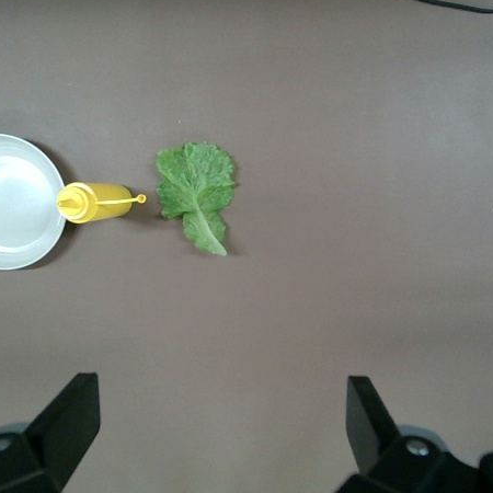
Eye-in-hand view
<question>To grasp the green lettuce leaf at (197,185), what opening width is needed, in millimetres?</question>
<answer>106 mm.</answer>
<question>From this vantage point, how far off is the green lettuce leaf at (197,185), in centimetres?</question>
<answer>61.0 cm.</answer>
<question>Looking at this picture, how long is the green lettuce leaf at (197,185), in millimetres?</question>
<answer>149 mm.</answer>
